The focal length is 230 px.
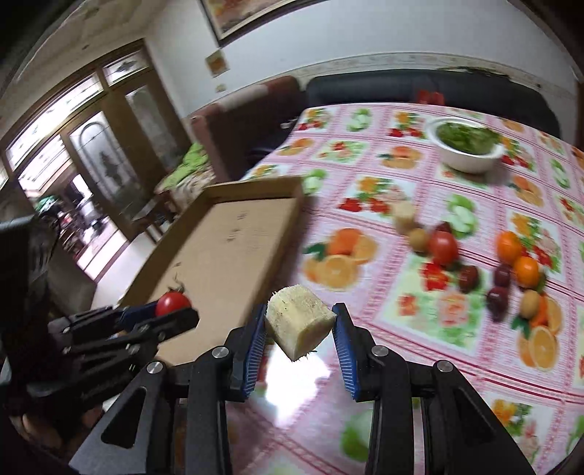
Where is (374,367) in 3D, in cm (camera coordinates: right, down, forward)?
(2.8, 4.3, 7.2)

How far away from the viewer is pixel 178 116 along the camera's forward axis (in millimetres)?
2514

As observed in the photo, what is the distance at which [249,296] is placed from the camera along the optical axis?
24.0 centimetres

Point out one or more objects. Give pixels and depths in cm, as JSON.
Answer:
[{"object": "tomato", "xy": [172, 304], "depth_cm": 15.6}, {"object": "fruit-print tablecloth", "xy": [420, 314], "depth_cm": 17.5}, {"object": "tray", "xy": [234, 234], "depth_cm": 32.3}, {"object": "pale yellow cut chunk", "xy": [298, 322], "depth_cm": 10.2}]

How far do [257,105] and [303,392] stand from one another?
1.60 m

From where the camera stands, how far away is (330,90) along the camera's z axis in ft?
4.14

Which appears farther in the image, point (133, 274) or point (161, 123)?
point (161, 123)

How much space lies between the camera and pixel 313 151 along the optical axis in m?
0.45

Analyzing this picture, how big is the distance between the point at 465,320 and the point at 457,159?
241 millimetres

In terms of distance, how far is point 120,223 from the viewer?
2275mm

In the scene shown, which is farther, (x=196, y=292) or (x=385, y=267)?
(x=196, y=292)

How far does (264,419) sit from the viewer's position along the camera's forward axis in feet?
0.49

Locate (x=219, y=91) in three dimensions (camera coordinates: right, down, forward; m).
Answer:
(-0.905, -1.839, 1.982)

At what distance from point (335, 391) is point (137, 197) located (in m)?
3.27

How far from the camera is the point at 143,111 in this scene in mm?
2030

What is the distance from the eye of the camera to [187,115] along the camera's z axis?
251.5 cm

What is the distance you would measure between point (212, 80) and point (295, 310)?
2837mm
